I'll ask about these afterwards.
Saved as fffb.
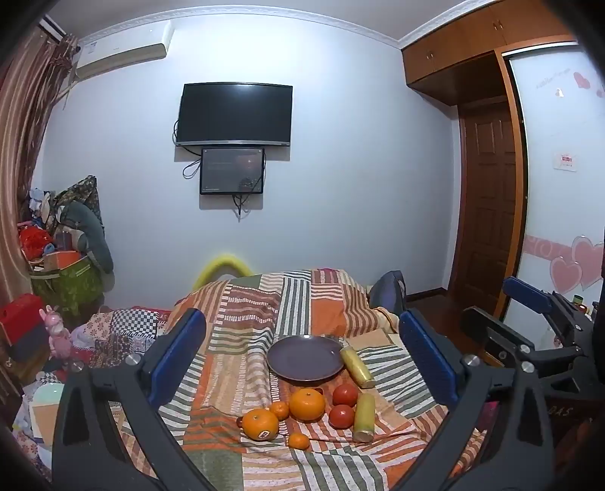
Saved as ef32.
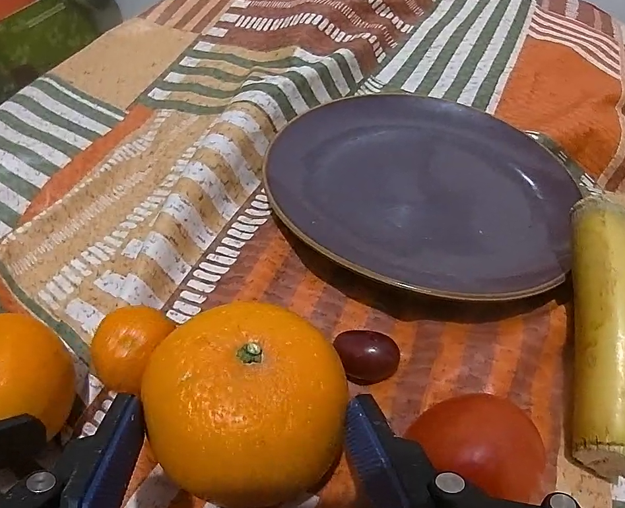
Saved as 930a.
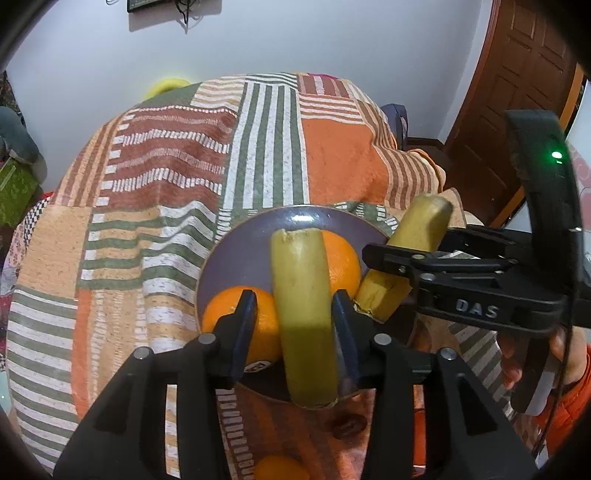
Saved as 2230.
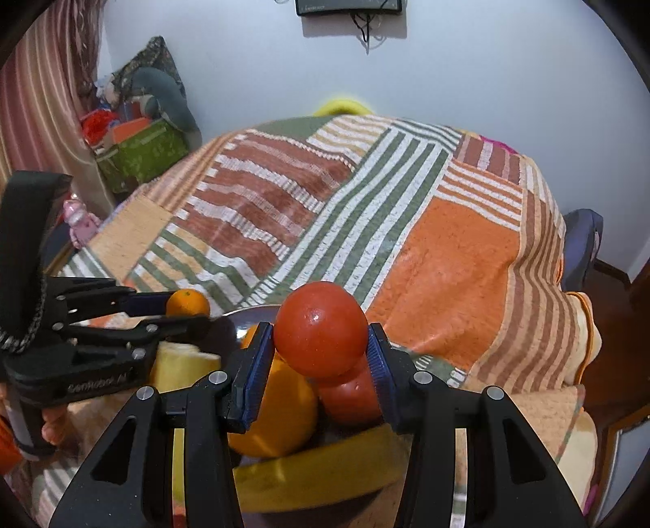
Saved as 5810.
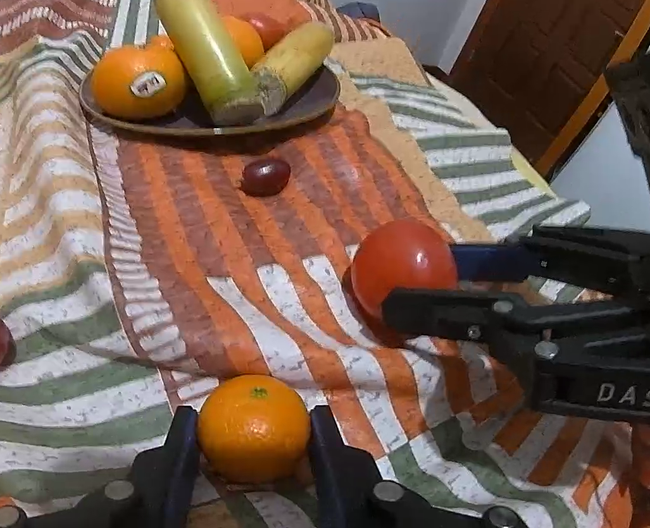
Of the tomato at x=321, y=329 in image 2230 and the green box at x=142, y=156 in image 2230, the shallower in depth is the tomato.
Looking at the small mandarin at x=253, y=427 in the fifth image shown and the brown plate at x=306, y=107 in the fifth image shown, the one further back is the brown plate.
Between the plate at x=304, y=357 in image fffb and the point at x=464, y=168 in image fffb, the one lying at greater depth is the point at x=464, y=168 in image fffb.
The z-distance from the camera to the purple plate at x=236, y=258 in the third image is 0.2 m.
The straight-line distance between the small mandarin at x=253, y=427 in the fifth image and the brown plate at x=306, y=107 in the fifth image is 0.2 m.
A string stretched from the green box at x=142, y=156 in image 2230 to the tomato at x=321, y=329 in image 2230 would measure 1.4 m.
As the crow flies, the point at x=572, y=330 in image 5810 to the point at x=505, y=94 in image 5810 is 2.1 m.
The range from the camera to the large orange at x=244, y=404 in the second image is 0.1 m.
